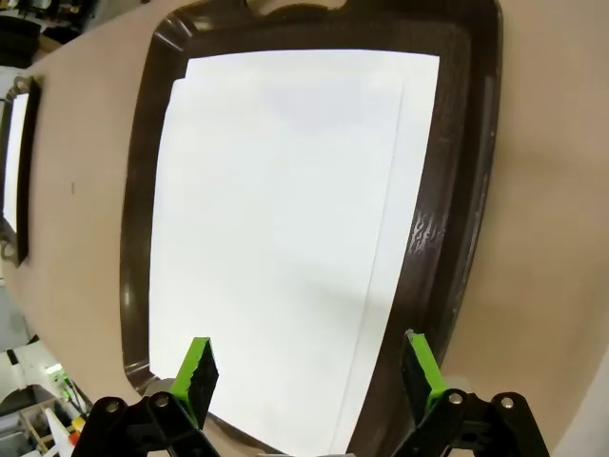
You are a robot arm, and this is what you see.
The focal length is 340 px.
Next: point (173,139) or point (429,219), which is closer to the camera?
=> Point (429,219).
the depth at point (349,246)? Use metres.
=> 0.214 m.
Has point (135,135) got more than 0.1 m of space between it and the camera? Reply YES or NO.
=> YES.
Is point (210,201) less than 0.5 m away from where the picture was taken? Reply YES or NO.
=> YES.
